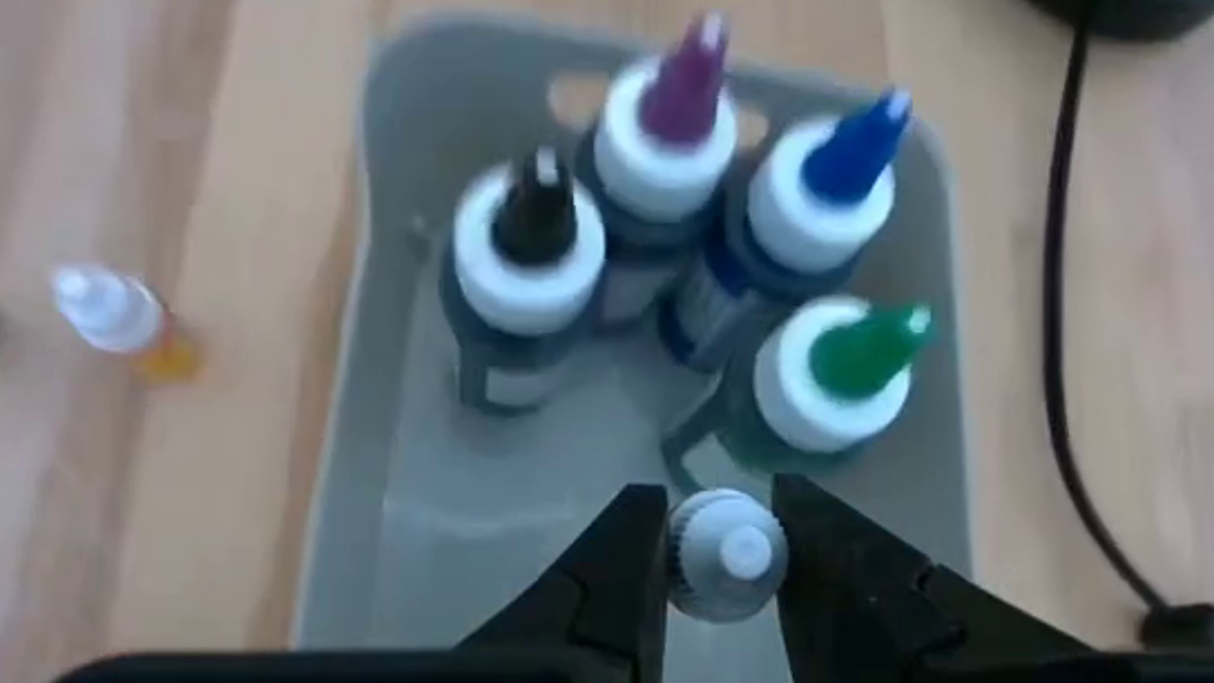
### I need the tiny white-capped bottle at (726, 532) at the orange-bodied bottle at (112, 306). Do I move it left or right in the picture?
left

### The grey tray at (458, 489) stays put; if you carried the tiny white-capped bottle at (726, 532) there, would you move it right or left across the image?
left

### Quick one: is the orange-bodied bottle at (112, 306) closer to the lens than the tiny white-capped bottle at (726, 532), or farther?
farther

